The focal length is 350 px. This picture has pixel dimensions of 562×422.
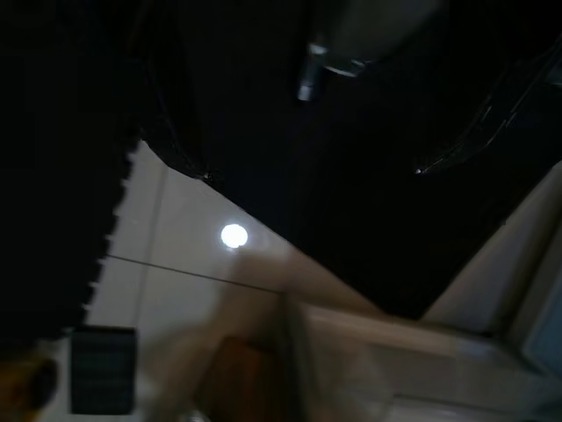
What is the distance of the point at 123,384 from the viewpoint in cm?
74.4

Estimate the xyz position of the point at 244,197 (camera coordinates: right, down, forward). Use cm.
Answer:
(-7.3, -4.0, 67.7)

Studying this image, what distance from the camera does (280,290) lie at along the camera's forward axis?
2.435 feet

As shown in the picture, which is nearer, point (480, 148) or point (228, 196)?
point (480, 148)

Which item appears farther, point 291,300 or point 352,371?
point 291,300

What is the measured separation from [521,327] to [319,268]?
47.5cm

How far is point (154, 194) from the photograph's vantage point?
0.659m

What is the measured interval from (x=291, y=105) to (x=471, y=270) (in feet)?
1.781

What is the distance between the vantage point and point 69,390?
2.432ft

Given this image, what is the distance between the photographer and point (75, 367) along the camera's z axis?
0.714 metres

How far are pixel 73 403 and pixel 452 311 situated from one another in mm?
866

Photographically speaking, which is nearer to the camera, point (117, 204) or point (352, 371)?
point (352, 371)

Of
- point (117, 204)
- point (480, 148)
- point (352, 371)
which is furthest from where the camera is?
point (117, 204)

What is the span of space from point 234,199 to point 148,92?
2.002ft

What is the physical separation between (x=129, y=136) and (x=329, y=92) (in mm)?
370

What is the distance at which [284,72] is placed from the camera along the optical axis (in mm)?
617

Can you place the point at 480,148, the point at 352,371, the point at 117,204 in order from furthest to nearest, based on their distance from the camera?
the point at 117,204 > the point at 352,371 > the point at 480,148

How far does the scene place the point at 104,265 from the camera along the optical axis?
2.240 ft

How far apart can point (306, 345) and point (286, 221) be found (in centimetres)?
26.1

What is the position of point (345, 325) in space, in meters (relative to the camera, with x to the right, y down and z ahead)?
(0.126, 0.213, 0.684)

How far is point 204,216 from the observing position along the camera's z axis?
26.83 inches

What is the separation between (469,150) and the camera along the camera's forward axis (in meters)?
0.086

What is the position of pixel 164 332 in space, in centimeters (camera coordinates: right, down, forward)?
(-25.2, 24.7, 74.1)
